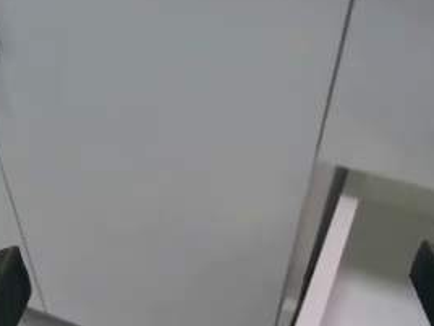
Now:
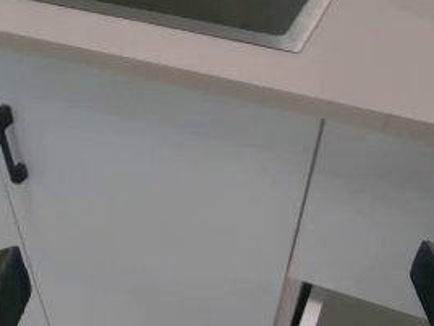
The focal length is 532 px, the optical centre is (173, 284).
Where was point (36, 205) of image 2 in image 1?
[9, 92]
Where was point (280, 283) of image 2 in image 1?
[306, 176]
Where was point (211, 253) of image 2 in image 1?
[220, 139]
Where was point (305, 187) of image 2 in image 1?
[342, 15]
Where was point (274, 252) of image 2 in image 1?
[299, 126]
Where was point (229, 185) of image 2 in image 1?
[243, 28]
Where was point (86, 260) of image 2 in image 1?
[70, 168]
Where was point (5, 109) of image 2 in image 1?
out of view
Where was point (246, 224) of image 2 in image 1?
[265, 87]
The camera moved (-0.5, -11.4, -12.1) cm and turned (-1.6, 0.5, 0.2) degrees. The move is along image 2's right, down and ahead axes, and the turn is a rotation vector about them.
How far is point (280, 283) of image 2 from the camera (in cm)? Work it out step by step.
Match in image 1: (306, 176)
Lens distortion: small
Without the rotation = (306, 176) rotated by (1.6, -0.5, -0.2) degrees = (301, 160)
Shift in y = 160 − 283 = -123 px
Pixels from centre = 160 − 284 = -124 px
Depth = (focal length × move down − pixels from centre × move ahead) ÷ shift = (532 × (-11.4) − (-124) × (-12.1)) ÷ (-123) = (-6064.8 − 1500.4) ÷ (-123) = -7565.2 ÷ (-123) = 61.5 cm
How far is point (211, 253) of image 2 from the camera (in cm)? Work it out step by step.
Match in image 1: (220, 139)
Lens distortion: small
Without the rotation = (220, 139) rotated by (1.6, -0.5, -0.2) degrees = (215, 123)
Shift in y = 123 − 253 = -130 px
Pixels from centre = 123 − 284 = -161 px
Depth = (focal length × move down − pixels from centre × move ahead) ÷ shift = (532 × (-11.4) − (-161) × (-12.1)) ÷ (-130) = (-6064.8 − 1948.1) ÷ (-130) = -8012.9 ÷ (-130) = 61.6 cm
